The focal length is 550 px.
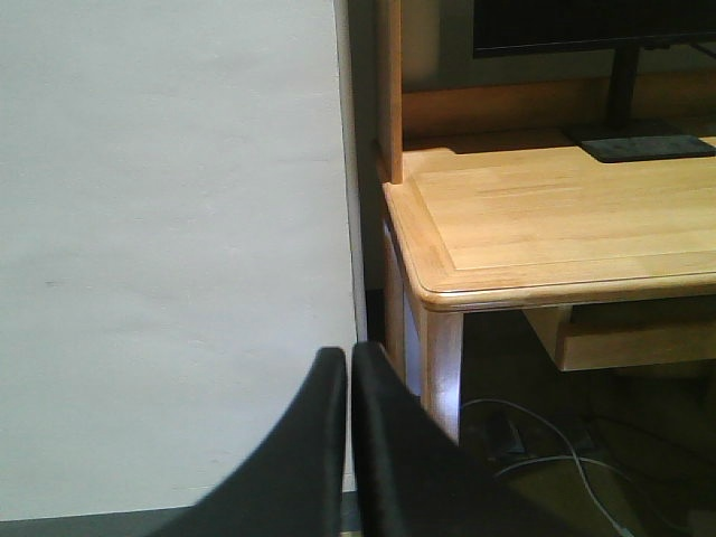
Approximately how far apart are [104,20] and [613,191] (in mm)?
665

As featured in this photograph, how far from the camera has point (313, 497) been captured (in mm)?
66

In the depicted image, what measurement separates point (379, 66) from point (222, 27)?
217mm

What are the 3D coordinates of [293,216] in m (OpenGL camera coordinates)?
(-0.075, 0.042, -0.804)

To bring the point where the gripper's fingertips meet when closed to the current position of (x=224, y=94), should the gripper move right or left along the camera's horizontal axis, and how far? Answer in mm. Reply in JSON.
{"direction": "left", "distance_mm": 157}

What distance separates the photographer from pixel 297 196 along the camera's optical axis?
78.9 centimetres

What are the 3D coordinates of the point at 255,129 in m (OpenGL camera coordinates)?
(-0.120, 0.155, -0.743)

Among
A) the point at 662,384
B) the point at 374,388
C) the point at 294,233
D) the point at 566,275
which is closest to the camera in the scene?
the point at 374,388

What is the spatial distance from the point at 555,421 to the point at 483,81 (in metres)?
0.85

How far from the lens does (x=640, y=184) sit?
0.73 m

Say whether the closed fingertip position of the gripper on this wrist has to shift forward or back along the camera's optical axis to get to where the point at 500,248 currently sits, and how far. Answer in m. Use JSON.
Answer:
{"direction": "forward", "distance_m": 0.484}

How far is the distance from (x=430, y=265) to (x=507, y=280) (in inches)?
3.12

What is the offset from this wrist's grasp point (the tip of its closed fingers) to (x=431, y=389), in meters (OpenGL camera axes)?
(0.094, -0.129, -0.495)

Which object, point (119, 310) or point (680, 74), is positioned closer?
point (119, 310)

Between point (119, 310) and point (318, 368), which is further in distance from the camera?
point (119, 310)

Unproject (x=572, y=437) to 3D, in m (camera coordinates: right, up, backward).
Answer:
(0.526, -0.447, -1.304)

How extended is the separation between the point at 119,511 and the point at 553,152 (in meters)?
1.00

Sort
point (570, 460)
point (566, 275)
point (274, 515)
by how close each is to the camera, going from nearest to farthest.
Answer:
1. point (274, 515)
2. point (566, 275)
3. point (570, 460)

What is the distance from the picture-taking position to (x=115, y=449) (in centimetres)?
98.9

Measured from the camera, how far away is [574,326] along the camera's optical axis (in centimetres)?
57.8

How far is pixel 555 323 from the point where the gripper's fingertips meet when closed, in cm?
51.5

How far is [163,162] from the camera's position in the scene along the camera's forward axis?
0.76 metres

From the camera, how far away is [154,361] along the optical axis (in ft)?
2.98

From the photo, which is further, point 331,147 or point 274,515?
point 331,147

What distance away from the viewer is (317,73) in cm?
71.2

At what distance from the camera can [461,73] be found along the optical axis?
979 millimetres

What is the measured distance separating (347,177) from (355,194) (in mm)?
32
